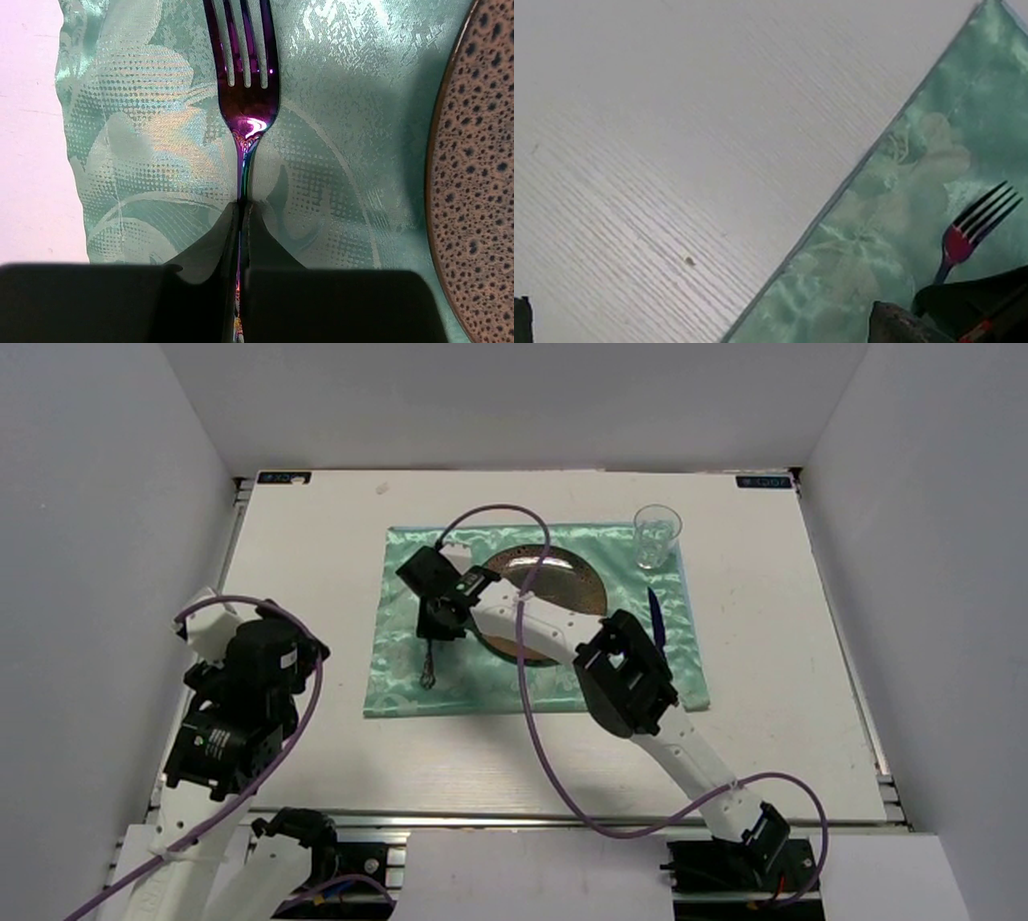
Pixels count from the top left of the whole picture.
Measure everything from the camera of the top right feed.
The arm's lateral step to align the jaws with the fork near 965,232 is 183 mm to the right.
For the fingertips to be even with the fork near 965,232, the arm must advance 208 mm.
